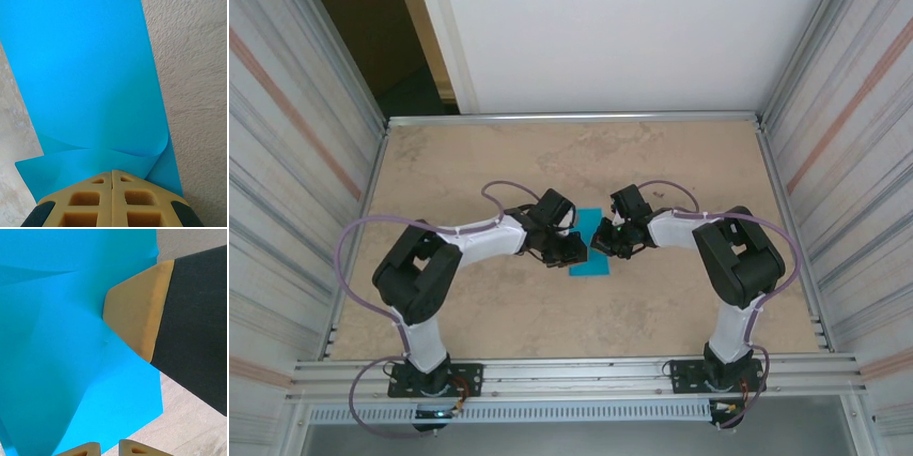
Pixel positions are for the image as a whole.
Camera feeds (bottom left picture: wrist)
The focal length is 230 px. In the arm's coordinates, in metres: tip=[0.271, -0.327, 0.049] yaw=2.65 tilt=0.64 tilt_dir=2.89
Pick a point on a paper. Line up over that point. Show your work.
Paper: at (50, 345)
Going straight down, the gripper lands at: (72, 418)
Offset right in the picture ≈ -0.010 m
Offset up in the picture ≈ 0.040 m
Picture right, in the arm's axes = (cos(yaw), sin(yaw)) = (cos(2.65), sin(2.65)) = (-0.882, 0.472)
Picture up, in the arm's axes = (-sin(yaw), cos(yaw)) = (-0.472, -0.882)
Move = offset right × picture right + offset up × picture up = -0.010 × (-0.882, 0.472) + 0.040 × (-0.472, -0.882) = (-0.010, -0.040) m
Goal = tip + move = (0.271, -0.327) + (-0.010, -0.040) = (0.261, -0.367) m
Distance to move = √((-0.010)² + (-0.040)²) = 0.041 m
Lined up before the move (within 0.02 m)? 0.041 ≥ 0.02, so no
